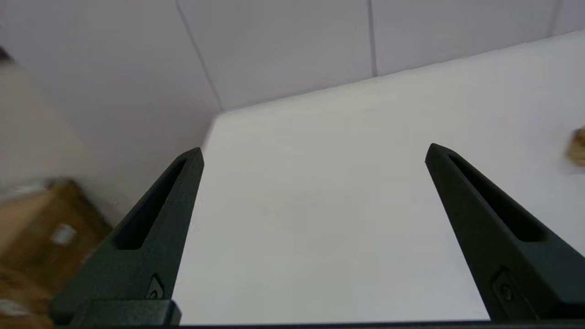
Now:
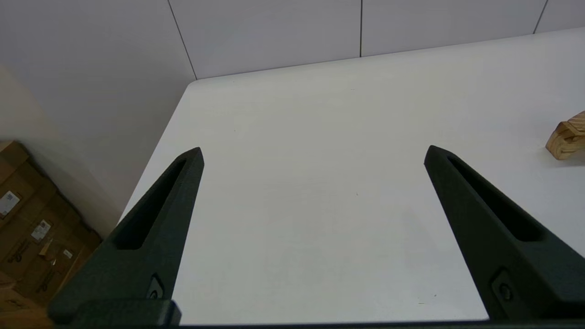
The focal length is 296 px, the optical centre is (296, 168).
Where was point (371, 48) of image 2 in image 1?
[386, 65]
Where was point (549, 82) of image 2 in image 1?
[567, 85]
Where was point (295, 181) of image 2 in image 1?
[320, 203]
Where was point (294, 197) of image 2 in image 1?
[320, 219]
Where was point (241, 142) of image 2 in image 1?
[268, 169]
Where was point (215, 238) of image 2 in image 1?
[251, 260]
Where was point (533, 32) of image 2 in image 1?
[547, 35]
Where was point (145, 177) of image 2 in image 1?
hidden
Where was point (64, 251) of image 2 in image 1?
hidden
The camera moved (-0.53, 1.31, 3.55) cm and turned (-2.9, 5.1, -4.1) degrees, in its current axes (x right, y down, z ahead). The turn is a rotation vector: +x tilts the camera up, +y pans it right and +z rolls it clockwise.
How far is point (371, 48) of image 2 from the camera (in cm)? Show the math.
Match in image 1: (386, 65)
Lens distortion: small
Corrected for the turn = (386, 65) rotated by (2.9, -5.1, 4.1) degrees = (367, 56)
Shift in y = 56 - 48 = 8 px, too small to triangulate
Depth ≈ 68.5 cm
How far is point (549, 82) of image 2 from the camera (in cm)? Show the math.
Match in image 1: (567, 85)
Lens distortion: small
Corrected for the turn = (567, 85) rotated by (2.9, -5.1, 4.1) degrees = (530, 93)
Shift in x = 530 - 549 = -19 px
Pixels from centre = 530 - 296 = 234 px
Depth = (focal length * move right - pixels from centre * move ahead) / shift = (296 * (-0.53) - 234 * 3.55) / (-19) = (-156.88 - 830.7) / (-19) = -987.58 / (-19) = 52.0 cm
